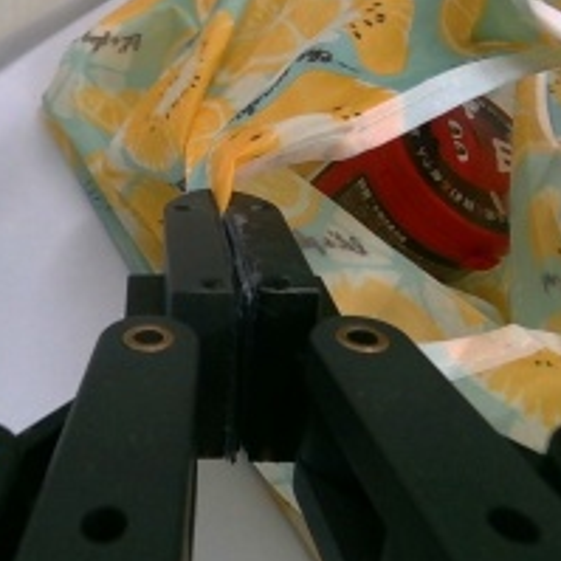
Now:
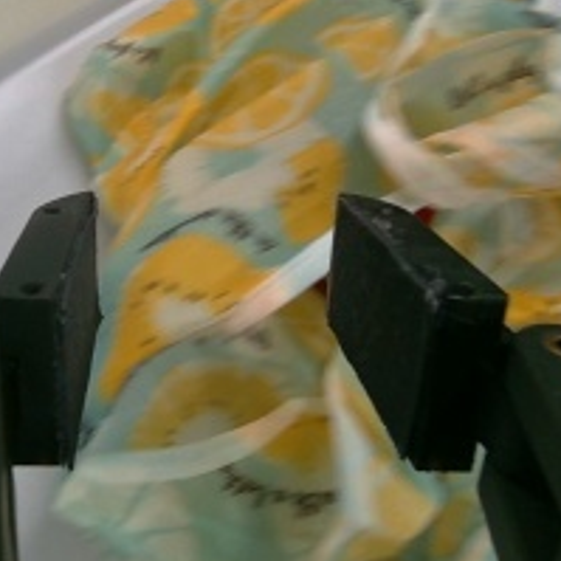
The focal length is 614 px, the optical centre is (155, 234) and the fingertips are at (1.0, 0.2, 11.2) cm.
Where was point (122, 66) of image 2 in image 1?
[104, 57]
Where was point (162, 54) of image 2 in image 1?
[145, 38]
